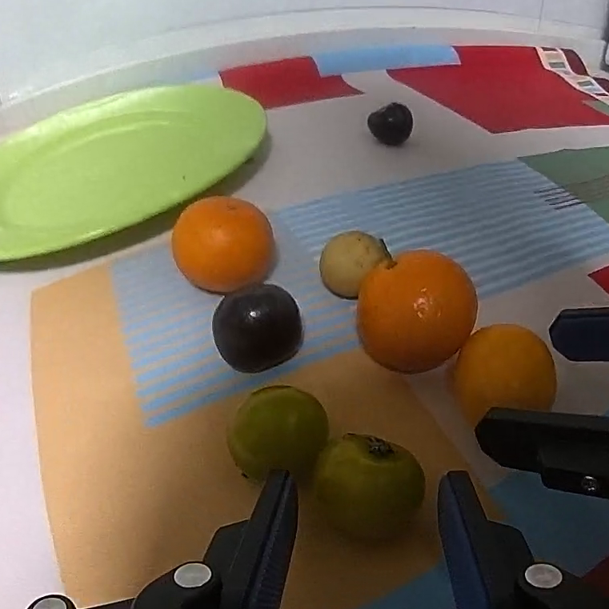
| the dark plum at (254, 319) aperture needed | 3.0 centimetres |
| depth order the dark plum at (254, 319) vs the green plate at (108, 164) - farther | the green plate |
| the small yellow fruit at (353, 254) depth | 18.1 centimetres |
